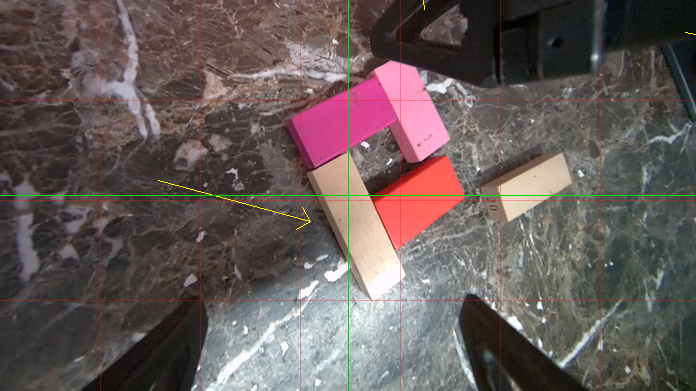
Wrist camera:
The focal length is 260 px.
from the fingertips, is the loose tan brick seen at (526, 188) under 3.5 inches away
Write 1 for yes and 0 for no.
0
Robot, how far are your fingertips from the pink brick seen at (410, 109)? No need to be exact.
5 inches.
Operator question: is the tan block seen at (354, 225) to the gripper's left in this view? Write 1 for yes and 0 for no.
0
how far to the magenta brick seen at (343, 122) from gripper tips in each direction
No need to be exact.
It needs 0 inches to the right, 2 inches up and 3 inches forward.
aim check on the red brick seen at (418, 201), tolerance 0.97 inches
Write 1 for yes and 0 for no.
0
